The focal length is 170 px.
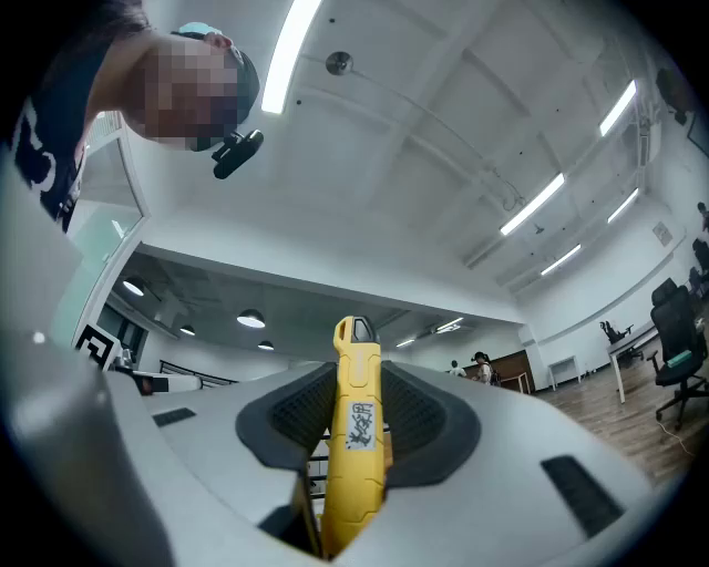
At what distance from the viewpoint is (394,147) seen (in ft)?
6.628

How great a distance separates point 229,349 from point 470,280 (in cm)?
880.3

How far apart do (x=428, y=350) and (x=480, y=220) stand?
21.609ft

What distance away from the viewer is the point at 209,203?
1770 millimetres

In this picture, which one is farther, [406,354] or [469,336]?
[406,354]

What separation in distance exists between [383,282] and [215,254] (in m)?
2.063

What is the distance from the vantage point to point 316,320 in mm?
6596

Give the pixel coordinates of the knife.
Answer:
(356, 443)

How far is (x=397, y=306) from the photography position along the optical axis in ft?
7.634

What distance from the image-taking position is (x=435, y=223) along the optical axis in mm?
2993

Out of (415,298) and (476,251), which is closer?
(415,298)

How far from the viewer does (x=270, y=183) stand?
91.77 inches

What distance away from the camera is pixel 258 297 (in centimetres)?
508.7

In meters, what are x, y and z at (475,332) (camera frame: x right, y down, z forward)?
(4.698, 2.031, 5.663)

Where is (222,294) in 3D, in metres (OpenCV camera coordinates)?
(-4.547, 0.423, 4.755)

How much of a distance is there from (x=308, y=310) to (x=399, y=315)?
3.349 metres

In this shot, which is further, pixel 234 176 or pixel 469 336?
pixel 469 336

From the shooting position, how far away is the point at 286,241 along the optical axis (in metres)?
1.955
